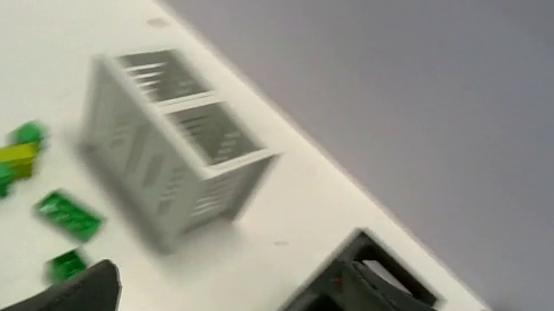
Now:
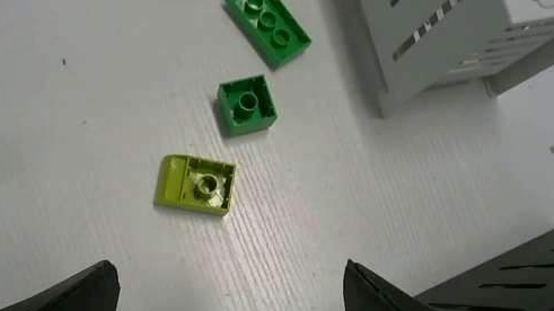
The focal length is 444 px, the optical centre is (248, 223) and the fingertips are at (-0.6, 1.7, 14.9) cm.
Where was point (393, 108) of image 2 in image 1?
[170, 245]
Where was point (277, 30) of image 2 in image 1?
[78, 219]
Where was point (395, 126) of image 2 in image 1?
[178, 257]
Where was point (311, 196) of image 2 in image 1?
out of view
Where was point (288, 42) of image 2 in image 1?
[89, 224]
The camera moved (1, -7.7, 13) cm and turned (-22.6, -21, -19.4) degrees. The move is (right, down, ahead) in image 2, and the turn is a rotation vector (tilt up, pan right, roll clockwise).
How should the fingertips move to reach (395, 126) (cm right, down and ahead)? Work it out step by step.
In image 1: (178, 257)
Lens distortion: small
Without the rotation = (178, 257) rotated by (22.6, 21, 19.4) degrees = (366, 79)
Shift in y = 79 - 126 = -47 px
Pixels from centre = 79 - 223 = -144 px
Depth = (focal length × move down - pixels from centre × move ahead) / shift = (444 × (-7.7) - (-144) × 13) / (-47) = (-3418.8 - (-1872)) / (-47) = -1546.8 / (-47) = 32.9 cm
Right of the camera = (x - centre x) × depth / focal length = (395 - 248) × 32.9 / 444 = 10.9 cm
Down from the camera = (y - centre y) × depth / focal length = (126 - 223) × 32.9 / 444 = -7.2 cm
From the fingertips = (right, down, depth) - fingertips = (10.9, -7.2, 32.9) - (-0.6, 1.7, 14.9) = (11.5, -8.9, 18.0) cm
Between the fingers? no
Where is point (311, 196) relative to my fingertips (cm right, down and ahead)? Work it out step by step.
In image 1: out of view, so can't triangulate
Estimated depth ≈ 31.7 cm
Right of the camera = (x - centre x) × depth / focal length = (311 - 248) × 31.7 / 444 = 4.5 cm
Down from the camera = (y - centre y) × depth / focal length = (196 - 223) × 31.7 / 444 = -1.9 cm
From the fingertips = (right, down, depth) - fingertips = (4.5, -1.9, 31.7) - (-0.6, 1.7, 14.9) = (5.1, -3.6, 16.8) cm
Between the fingers? no
